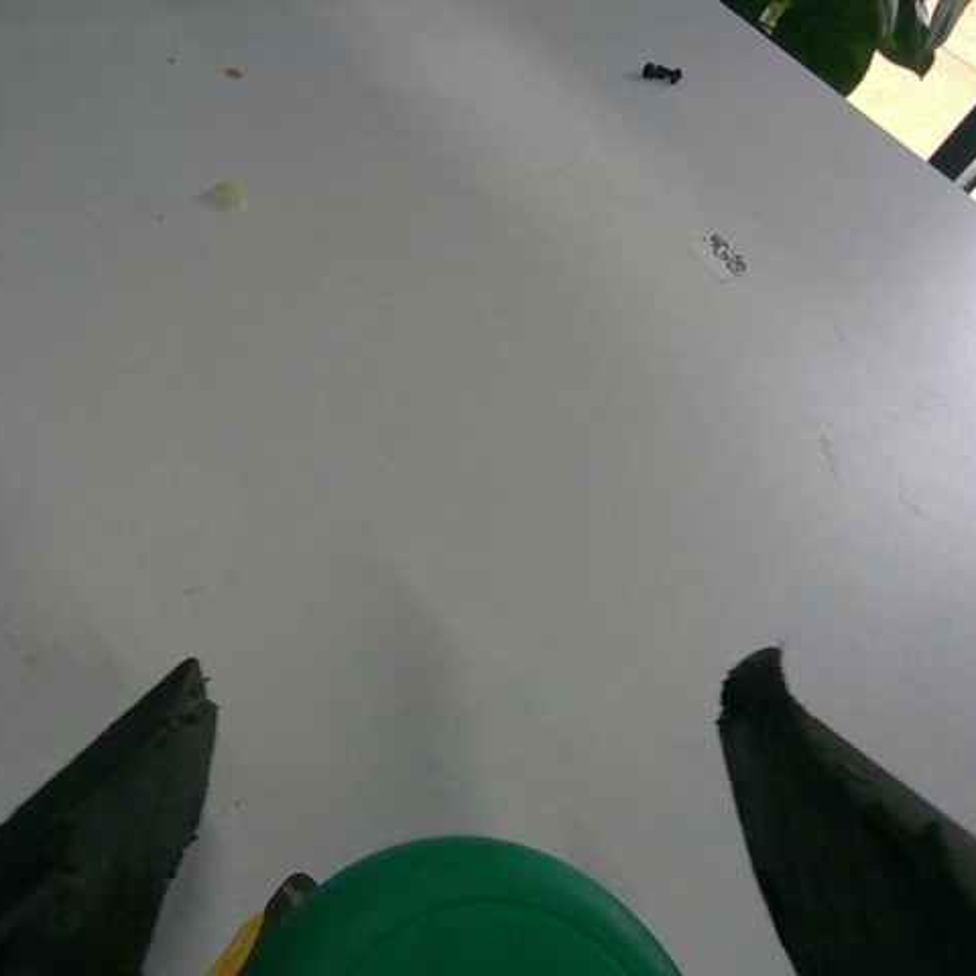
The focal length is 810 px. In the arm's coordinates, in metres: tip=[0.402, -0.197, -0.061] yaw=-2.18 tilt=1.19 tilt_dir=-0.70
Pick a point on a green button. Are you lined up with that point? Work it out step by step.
Green button: at (460, 911)
Spot straight below the gripper: (380, 790)
Error right in the picture ≈ -0.005 m (measured in the arm's xy plane; from this camera angle, the point appears right of the landing spot)
Error up in the picture ≈ -0.029 m
Picture right, in the arm's axes = (cos(yaw), sin(yaw)) = (cos(-2.18), sin(-2.18)) = (-0.572, -0.820)
Picture up, in the arm's axes = (-sin(yaw), cos(yaw)) = (0.820, -0.572)
Move = error right × picture right + error up × picture up = -0.005 × (-0.572, -0.820) + (-0.029) × (0.820, -0.572) = (-0.021, 0.021) m
Target = tip + move = (0.402, -0.197) + (-0.021, 0.021) = (0.381, -0.176) m
Distance to move = √((-0.021)² + 0.021²) = 0.030 m
Lined up (within 0.02 m)? 0.030 ≥ 0.02, so no
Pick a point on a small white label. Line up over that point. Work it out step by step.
Small white label: at (720, 253)
Spot straight below the gripper: (380, 790)
Error right in the picture ≈ 0.109 m
Error up in the picture ≈ 0.181 m
Picture right, in the arm's axes = (cos(yaw), sin(yaw)) = (cos(-2.18), sin(-2.18)) = (-0.572, -0.820)
Picture up, in the arm's axes = (-sin(yaw), cos(yaw)) = (0.820, -0.572)
Move = error right × picture right + error up × picture up = 0.109 × (-0.572, -0.820) + 0.181 × (0.820, -0.572) = (0.086, -0.193) m
Target = tip + move = (0.402, -0.197) + (0.086, -0.193) = (0.488, -0.390) m
Distance to move = √(0.086² + (-0.193)²) = 0.211 m
Already lined up (within 0.02 m)? 0.211 ≥ 0.02, so no
